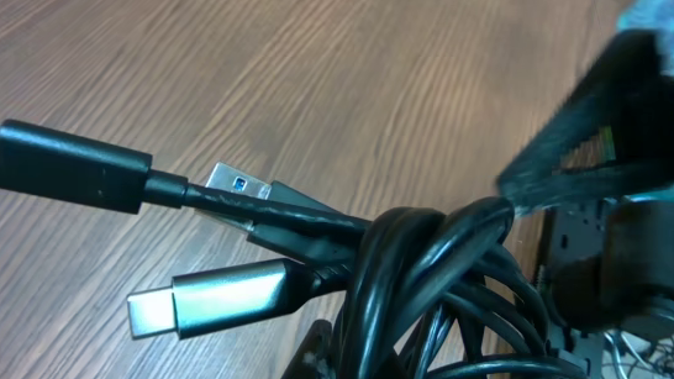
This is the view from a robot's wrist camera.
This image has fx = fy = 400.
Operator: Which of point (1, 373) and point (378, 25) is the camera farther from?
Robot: point (378, 25)
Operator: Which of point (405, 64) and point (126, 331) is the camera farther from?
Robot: point (405, 64)
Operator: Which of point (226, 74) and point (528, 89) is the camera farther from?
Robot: point (528, 89)
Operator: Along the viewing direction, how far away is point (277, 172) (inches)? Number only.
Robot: 15.7
